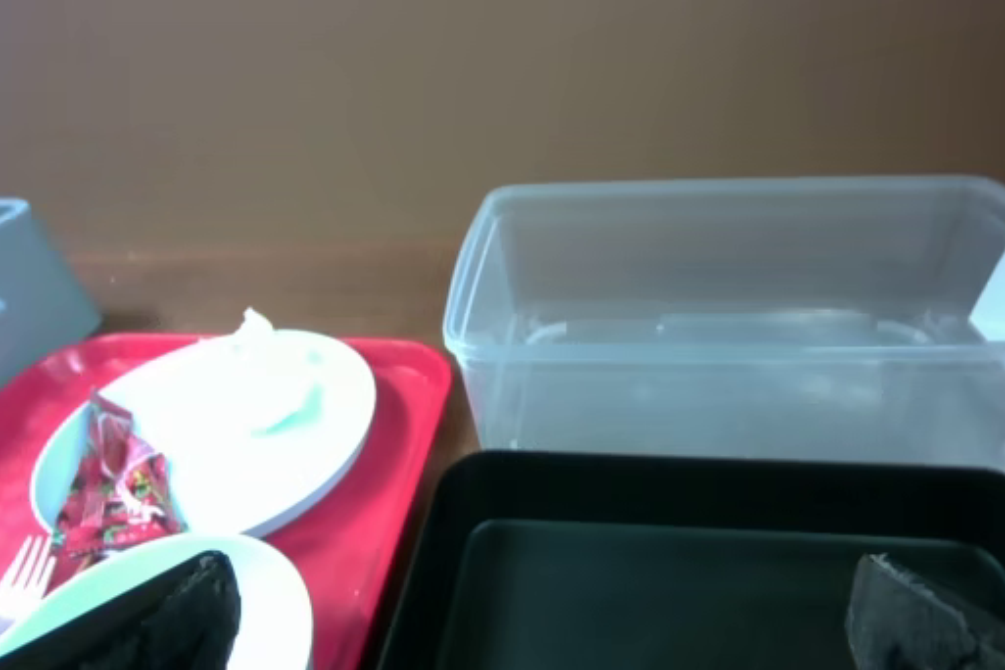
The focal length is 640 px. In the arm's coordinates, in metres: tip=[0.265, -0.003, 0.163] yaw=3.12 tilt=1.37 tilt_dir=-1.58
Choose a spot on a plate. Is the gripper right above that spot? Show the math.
Plate: pixel (249, 477)
Spot straight below the gripper: below the image
Error right in the image ≈ -0.171 m
Error up in the image ≈ 0.185 m
Image right, in the arm's axes = (cos(yaw), sin(yaw)) = (cos(3.12), sin(3.12)) = (-1.000, 0.022)
Image up, in the arm's axes = (-sin(yaw), cos(yaw)) = (-0.022, -1.000)
Move = error right * image right + error up * image up = -0.171 * (-1.000, 0.022) + 0.185 * (-0.022, -1.000) = (0.167, -0.189) m
New position = tip + move = (0.265, -0.003) + (0.167, -0.189) = (0.432, -0.192) m
Distance to move = sqrt(0.167^2 + (-0.189)^2) = 0.252 m
Lined up (within 0.02 m)? 0.252 >= 0.02, so no
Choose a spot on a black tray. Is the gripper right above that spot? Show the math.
Black tray: pixel (629, 578)
Spot straight below the gripper: below the image
Error right in the image ≈ 0.032 m
Error up in the image ≈ 0.119 m
Image right, in the arm's axes = (cos(yaw), sin(yaw)) = (cos(3.12), sin(3.12)) = (-1.000, 0.022)
Image up, in the arm's axes = (-sin(yaw), cos(yaw)) = (-0.022, -1.000)
Move = error right * image right + error up * image up = 0.032 * (-1.000, 0.022) + 0.119 * (-0.022, -1.000) = (-0.035, -0.118) m
New position = tip + move = (0.265, -0.003) + (-0.035, -0.118) = (0.230, -0.121) m
Distance to move = sqrt((-0.035)^2 + (-0.118)^2) = 0.123 m
Lined up (within 0.02 m)? 0.123 >= 0.02, so no
